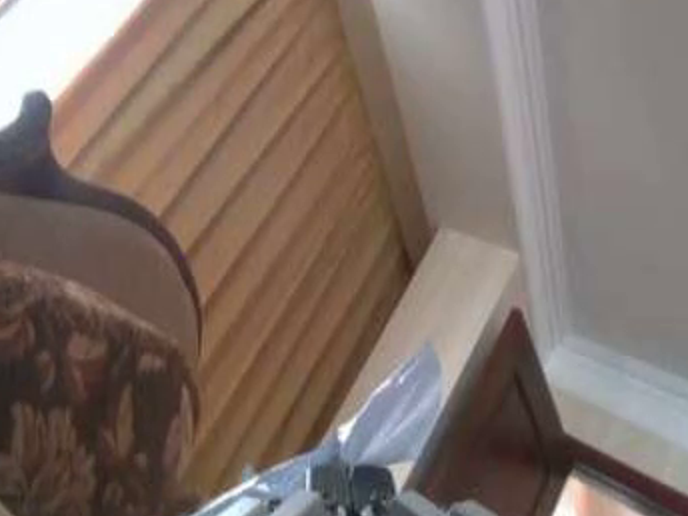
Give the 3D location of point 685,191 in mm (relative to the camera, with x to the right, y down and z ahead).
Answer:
(1320, -195, 2581)

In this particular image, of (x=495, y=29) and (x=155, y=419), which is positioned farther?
(x=495, y=29)

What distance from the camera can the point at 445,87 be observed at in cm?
277.1

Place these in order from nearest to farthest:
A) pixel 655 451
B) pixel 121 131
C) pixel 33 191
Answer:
pixel 33 191 < pixel 121 131 < pixel 655 451

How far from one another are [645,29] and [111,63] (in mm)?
1857

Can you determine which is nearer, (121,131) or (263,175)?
(121,131)

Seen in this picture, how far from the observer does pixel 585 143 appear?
9.022ft

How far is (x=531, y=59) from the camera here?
2608 millimetres

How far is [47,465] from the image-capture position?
1.235 m

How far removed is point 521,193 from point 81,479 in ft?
6.920

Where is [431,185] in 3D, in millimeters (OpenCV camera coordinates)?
(416, -265, 3180)

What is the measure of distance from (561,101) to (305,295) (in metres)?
1.350

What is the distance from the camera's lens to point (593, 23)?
2.415 m

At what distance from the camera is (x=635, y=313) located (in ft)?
10.277

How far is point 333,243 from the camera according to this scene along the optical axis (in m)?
3.302

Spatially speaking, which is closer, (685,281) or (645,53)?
(645,53)

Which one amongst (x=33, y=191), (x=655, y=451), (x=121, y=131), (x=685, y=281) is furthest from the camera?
(x=655, y=451)

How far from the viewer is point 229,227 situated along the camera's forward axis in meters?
2.783

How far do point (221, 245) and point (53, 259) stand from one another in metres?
1.254

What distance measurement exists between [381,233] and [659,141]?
1469 mm

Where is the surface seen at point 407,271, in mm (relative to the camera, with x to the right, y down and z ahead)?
(362, 57, 3820)

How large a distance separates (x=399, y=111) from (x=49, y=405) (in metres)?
2.141

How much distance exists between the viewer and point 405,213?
11.821 ft
